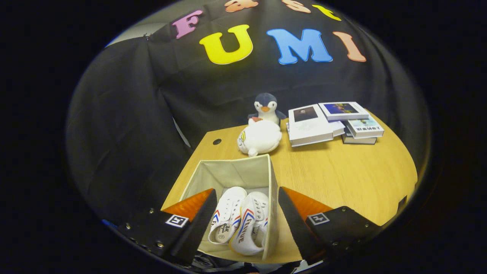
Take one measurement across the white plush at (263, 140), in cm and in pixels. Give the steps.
Physical size ≈ 15.6 cm
Opposite edges: (244, 128), (275, 148)
Size in pixels = √((275 - 244)² + (148 - 128)²) = 37 px
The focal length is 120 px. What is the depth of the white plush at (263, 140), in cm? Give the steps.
Depth = focal length × physical size / size in pixels = 120 × 15.6 / 37 = 50.6 cm
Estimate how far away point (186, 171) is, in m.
0.582
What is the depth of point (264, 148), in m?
0.485
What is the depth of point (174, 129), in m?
0.902
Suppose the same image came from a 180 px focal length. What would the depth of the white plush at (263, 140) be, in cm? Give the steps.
Depth = focal length × physical size / size in pixels = 180 × 15.6 / 37 = 75.9 cm
